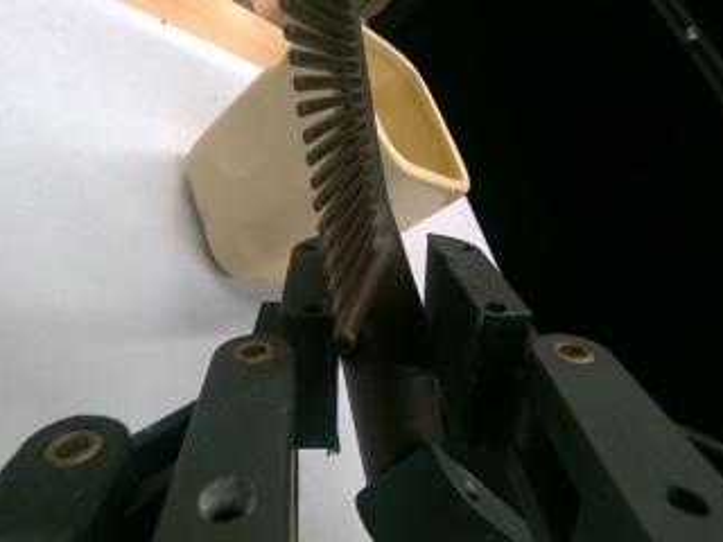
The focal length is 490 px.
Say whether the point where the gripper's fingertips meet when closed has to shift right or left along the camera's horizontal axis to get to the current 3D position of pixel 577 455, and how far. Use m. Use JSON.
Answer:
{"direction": "right", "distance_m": 0.022}

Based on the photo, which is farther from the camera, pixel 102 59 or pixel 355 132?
pixel 102 59

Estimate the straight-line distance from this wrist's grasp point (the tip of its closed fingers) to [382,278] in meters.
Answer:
0.019

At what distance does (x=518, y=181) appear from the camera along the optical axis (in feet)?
4.055

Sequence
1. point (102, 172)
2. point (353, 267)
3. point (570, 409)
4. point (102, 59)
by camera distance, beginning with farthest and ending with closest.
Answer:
point (102, 59) > point (102, 172) > point (353, 267) > point (570, 409)

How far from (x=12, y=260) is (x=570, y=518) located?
0.617 ft

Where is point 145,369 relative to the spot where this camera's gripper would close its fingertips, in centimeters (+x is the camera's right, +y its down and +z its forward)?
(-8.9, 3.7, 7.9)

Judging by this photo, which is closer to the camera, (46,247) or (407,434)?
(407,434)

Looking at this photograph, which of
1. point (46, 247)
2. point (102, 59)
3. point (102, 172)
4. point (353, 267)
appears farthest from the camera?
point (102, 59)

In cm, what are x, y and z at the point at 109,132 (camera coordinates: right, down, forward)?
(-12.1, -6.7, 22.8)

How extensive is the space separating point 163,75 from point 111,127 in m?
0.063

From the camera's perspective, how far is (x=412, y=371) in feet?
0.309

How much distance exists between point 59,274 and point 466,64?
1.313 meters

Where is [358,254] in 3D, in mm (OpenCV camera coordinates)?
(-1, -3, 91)

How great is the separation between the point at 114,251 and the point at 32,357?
0.057 meters

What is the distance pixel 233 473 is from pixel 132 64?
274 millimetres

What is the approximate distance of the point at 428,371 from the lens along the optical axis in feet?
0.317

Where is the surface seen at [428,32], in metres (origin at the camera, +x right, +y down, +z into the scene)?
(0.184, -0.664, 1.375)

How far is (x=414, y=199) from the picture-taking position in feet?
0.690

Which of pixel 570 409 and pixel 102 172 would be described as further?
pixel 102 172

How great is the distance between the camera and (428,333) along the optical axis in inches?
3.85

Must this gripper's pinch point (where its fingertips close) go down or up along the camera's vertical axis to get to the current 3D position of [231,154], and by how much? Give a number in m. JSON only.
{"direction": "up", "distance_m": 0.056}

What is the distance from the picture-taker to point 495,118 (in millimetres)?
1266

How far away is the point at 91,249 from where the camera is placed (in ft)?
0.639

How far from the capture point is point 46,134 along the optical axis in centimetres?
20.2

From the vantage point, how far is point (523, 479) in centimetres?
7.5

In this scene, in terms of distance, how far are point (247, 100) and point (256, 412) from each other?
19.1 centimetres
